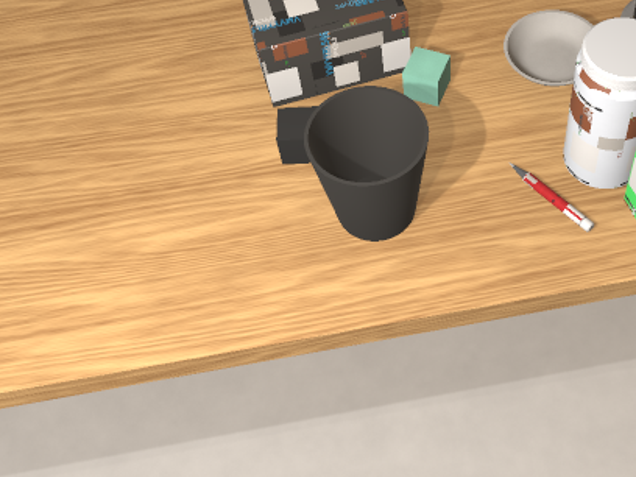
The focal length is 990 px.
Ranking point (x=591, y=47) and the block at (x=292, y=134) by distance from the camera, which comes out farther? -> the block at (x=292, y=134)
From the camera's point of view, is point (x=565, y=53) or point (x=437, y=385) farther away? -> point (x=437, y=385)
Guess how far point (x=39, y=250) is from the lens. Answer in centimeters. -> 81.6 centimetres
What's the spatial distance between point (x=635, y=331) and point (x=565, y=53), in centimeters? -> 75.2 centimetres
